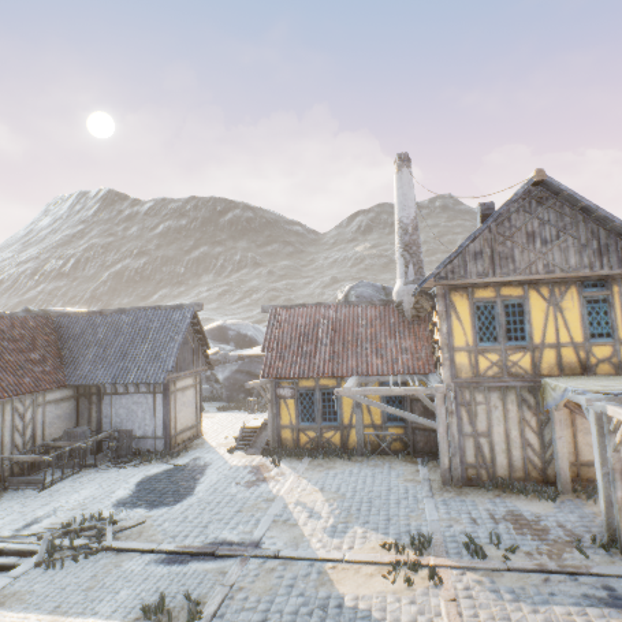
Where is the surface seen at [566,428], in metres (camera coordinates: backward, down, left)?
(-12.80, 3.31, -7.27)

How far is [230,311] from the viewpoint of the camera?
78798mm

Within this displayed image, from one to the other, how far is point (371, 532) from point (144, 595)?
5.00 m

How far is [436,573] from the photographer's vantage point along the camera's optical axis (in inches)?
344

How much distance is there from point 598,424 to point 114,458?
1643 centimetres

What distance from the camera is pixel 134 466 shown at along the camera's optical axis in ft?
54.4

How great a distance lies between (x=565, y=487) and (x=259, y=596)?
347 inches

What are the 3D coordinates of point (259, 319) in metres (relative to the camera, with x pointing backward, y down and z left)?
(-67.96, 1.15, 8.08)

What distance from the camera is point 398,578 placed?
884cm

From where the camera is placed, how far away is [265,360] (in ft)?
58.2

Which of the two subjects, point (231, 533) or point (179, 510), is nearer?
point (231, 533)

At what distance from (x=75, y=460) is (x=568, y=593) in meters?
15.5

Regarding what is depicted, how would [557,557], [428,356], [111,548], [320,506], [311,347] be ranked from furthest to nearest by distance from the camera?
[311,347], [428,356], [320,506], [111,548], [557,557]

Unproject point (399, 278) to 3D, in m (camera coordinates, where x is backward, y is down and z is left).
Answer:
(-18.53, -1.42, -3.76)

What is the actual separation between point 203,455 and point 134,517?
5.47 meters

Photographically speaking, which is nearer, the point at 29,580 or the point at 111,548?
the point at 29,580

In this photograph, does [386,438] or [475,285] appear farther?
[386,438]

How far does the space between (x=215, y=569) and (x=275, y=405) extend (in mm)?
8240

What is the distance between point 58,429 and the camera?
17665 mm

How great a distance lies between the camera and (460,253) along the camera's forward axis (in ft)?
43.0

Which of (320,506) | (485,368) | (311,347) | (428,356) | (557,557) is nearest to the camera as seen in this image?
(557,557)

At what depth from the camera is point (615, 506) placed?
30.5 feet

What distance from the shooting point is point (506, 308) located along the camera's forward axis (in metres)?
13.1
